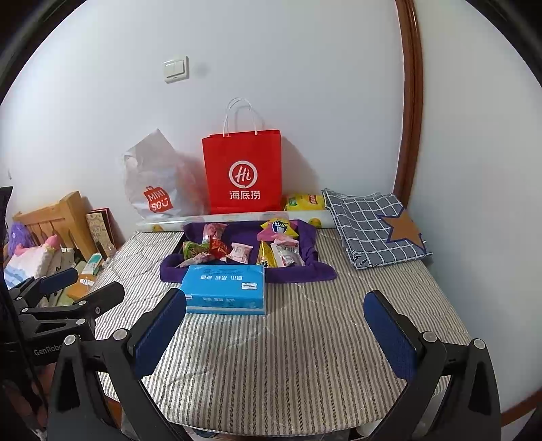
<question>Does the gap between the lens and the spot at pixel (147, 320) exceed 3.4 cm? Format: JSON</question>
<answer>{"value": true}</answer>
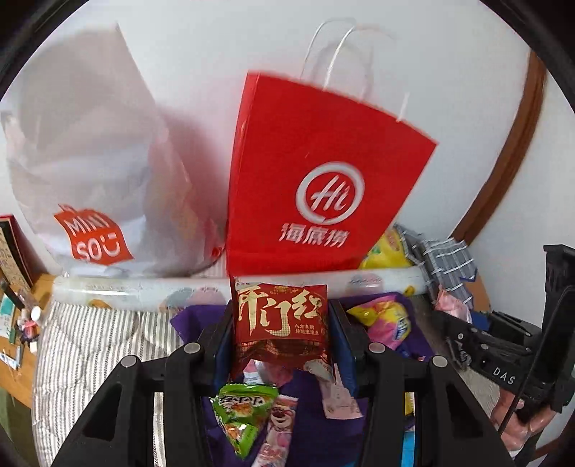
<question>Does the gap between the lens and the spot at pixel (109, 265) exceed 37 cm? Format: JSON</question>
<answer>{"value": false}</answer>
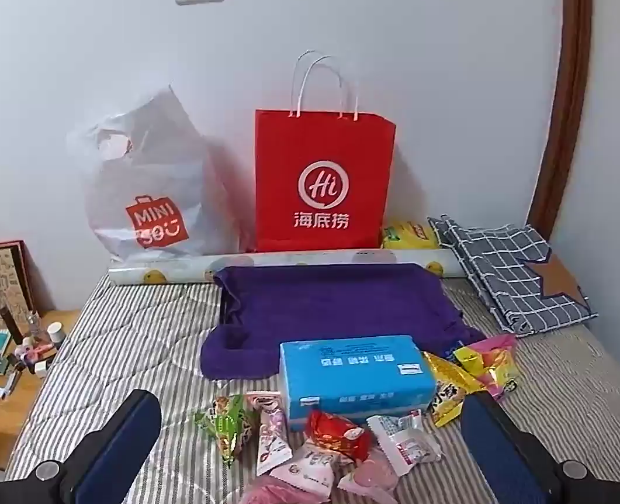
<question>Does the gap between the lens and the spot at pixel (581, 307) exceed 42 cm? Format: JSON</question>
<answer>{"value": true}</answer>
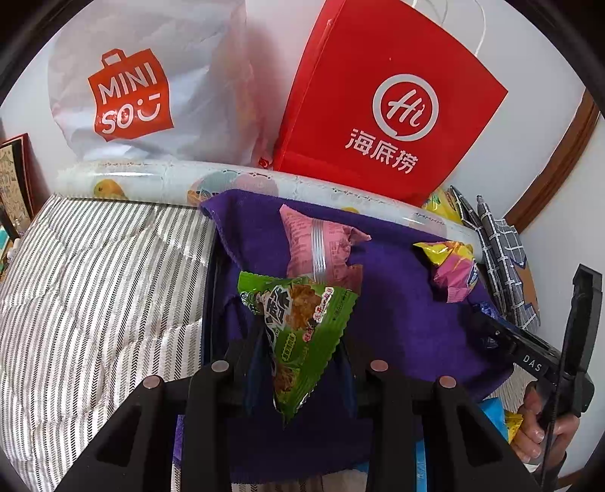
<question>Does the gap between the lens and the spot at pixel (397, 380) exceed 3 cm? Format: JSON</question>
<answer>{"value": true}</answer>
